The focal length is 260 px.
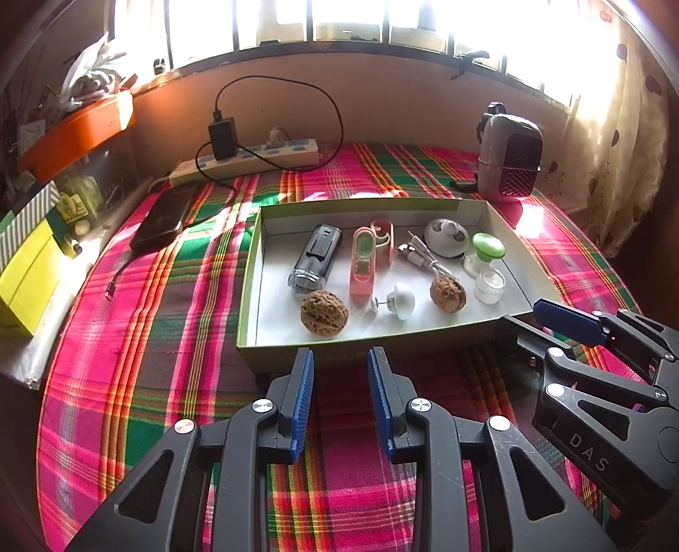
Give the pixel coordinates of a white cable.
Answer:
[411, 253]

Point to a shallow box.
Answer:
[251, 272]

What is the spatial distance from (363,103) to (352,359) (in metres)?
0.476

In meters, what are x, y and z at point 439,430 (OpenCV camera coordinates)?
(0.029, 0.042, 0.065)

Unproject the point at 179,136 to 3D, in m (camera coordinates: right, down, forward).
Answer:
(-0.324, -0.308, 0.393)

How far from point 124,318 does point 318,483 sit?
0.217 meters

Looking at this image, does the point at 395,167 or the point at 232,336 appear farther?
the point at 395,167

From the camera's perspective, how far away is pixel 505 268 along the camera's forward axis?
0.225 m

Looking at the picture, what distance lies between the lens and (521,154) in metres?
0.258

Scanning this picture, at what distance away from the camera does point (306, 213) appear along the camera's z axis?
23.9 centimetres

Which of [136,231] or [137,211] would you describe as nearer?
[136,231]

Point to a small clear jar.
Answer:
[490, 285]

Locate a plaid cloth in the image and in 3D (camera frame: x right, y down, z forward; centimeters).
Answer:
(178, 297), at (-14.3, 0.8, 20.2)

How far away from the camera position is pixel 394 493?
0.361 ft

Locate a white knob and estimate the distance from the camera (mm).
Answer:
[401, 299], 173 mm

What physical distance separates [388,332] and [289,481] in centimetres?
11.8

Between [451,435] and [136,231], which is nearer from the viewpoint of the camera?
[451,435]

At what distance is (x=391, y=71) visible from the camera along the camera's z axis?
36.1 cm

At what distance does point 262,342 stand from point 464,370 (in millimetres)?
142

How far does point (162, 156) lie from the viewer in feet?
1.341

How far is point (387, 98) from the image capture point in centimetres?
40.5

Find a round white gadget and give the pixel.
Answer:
[446, 238]

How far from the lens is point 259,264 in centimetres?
20.9
